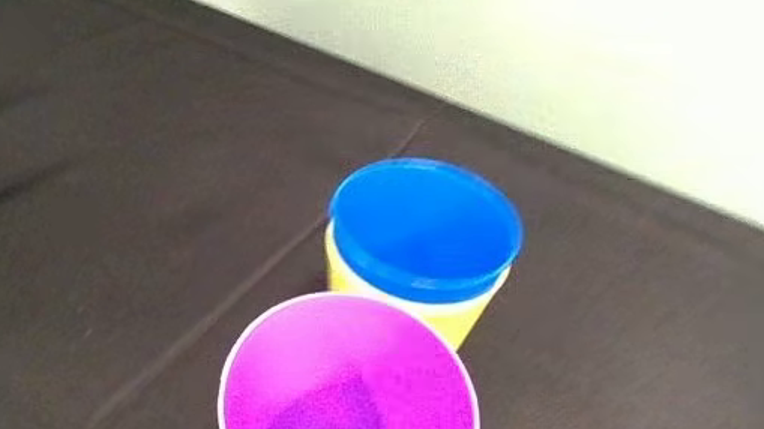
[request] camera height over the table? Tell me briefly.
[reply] The camera is 22.3 centimetres above the table.
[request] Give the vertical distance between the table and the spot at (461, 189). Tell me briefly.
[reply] Measured up from the table, the spot at (461, 189) is at 8.8 centimetres.
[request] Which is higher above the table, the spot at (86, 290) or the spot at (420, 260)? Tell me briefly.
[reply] Of the spot at (86, 290) and the spot at (420, 260), the spot at (420, 260) is higher.
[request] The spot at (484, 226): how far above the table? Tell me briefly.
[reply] Relative to the table, the height of the spot at (484, 226) is 8.2 centimetres.
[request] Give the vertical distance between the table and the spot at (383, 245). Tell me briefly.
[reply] Measured up from the table, the spot at (383, 245) is at 5.7 centimetres.
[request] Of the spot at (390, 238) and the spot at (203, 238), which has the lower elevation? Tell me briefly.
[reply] The one that's lower is the spot at (203, 238).
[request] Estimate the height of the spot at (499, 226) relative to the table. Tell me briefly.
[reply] The spot at (499, 226) is 8.7 centimetres above the table.
